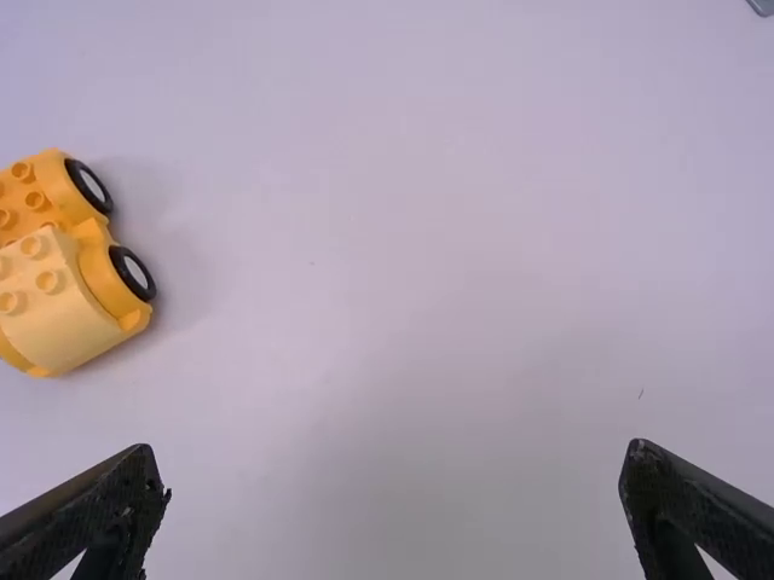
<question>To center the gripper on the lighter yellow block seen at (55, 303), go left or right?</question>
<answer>The answer is left.</answer>
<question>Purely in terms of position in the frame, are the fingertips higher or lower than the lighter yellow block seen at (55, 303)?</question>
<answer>The fingertips are lower in the frame.</answer>
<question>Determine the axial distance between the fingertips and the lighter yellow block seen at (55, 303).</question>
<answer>Estimated 0.089 meters.</answer>
